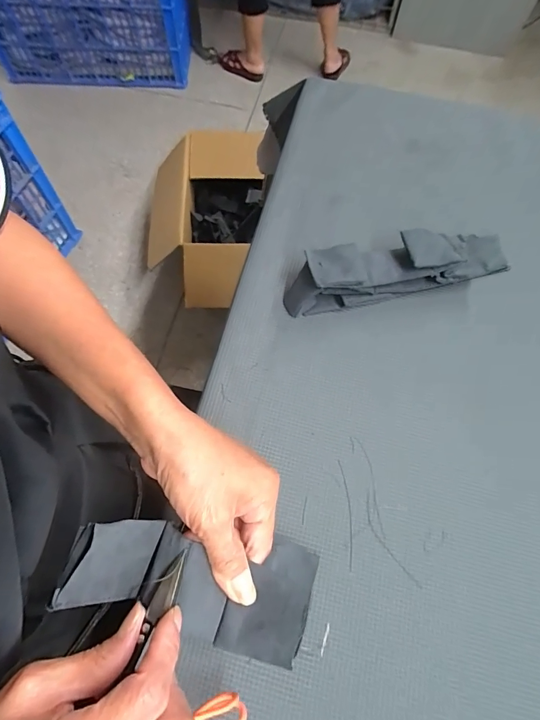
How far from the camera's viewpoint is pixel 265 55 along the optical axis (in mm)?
2016

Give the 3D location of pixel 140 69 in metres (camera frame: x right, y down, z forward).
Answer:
(-0.699, -1.566, 1.978)

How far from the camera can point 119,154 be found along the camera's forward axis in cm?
170.0

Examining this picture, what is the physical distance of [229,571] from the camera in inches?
8.01

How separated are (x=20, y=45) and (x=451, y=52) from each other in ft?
7.233

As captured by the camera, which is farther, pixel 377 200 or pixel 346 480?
pixel 377 200

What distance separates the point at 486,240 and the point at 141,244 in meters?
1.394

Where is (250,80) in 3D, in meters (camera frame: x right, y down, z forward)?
(-0.105, -1.539, 2.016)

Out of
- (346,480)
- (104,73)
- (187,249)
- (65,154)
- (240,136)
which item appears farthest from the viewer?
(104,73)

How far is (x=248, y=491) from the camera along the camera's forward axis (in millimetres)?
208

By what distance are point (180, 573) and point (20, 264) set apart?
208mm

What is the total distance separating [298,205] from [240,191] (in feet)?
3.141

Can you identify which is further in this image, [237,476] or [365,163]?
[365,163]

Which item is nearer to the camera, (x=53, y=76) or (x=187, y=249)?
(x=187, y=249)

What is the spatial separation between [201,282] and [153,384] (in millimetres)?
839

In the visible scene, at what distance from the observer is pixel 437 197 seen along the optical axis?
43.3 cm

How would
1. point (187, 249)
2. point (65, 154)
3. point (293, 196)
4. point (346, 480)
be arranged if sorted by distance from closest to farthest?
1. point (346, 480)
2. point (293, 196)
3. point (187, 249)
4. point (65, 154)

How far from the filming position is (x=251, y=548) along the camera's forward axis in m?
0.219

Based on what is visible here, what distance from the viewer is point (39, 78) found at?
203.1cm

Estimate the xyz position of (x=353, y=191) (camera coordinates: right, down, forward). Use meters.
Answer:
(0.098, -0.198, 0.429)

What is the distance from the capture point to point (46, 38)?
74.48 inches

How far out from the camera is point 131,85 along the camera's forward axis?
2006mm

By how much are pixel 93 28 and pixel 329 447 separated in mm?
2523
